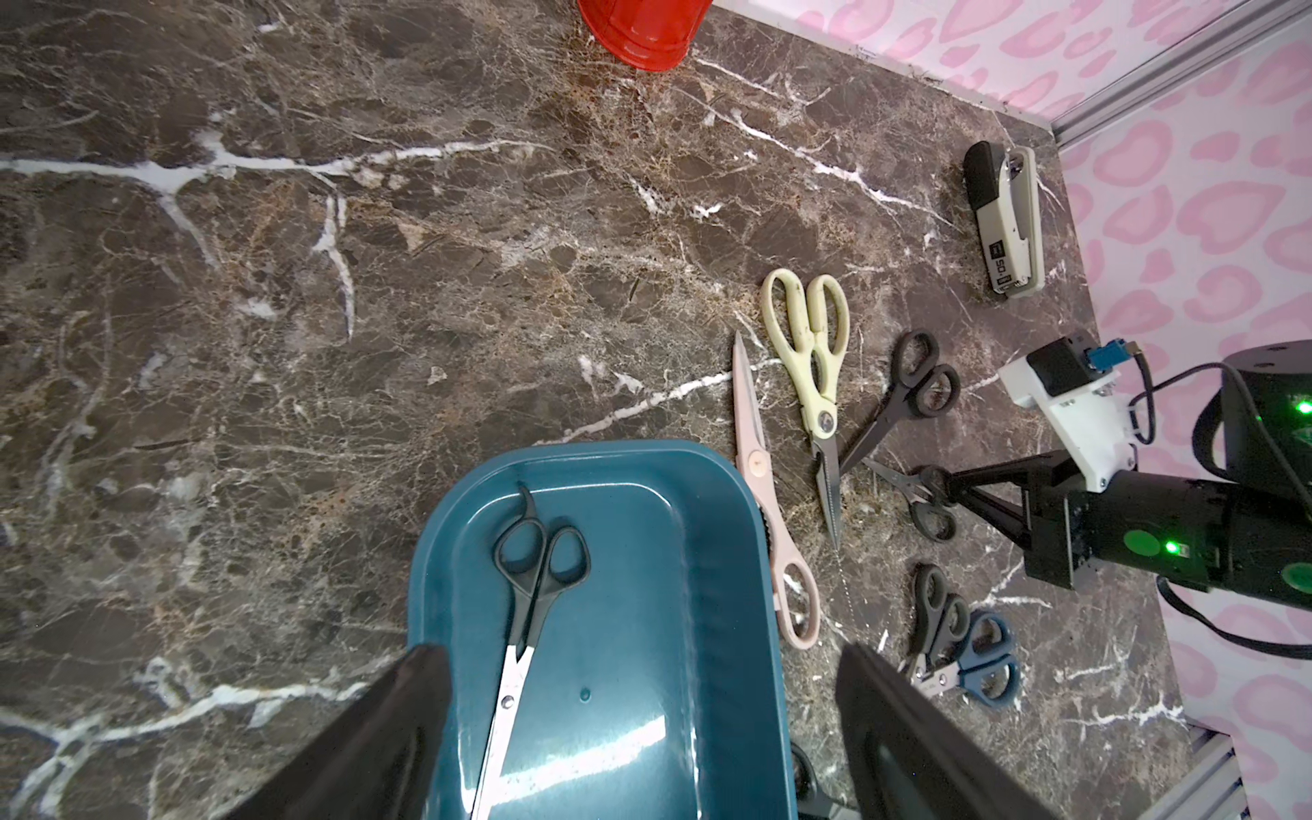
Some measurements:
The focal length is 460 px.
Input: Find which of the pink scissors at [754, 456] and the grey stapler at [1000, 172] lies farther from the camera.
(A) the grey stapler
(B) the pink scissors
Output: (A)
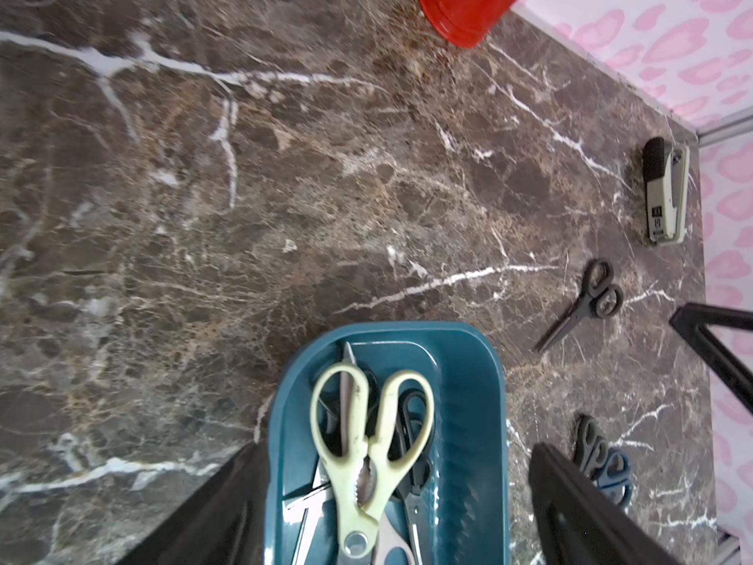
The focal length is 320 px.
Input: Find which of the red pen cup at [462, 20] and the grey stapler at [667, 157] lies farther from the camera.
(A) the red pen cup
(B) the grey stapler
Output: (B)
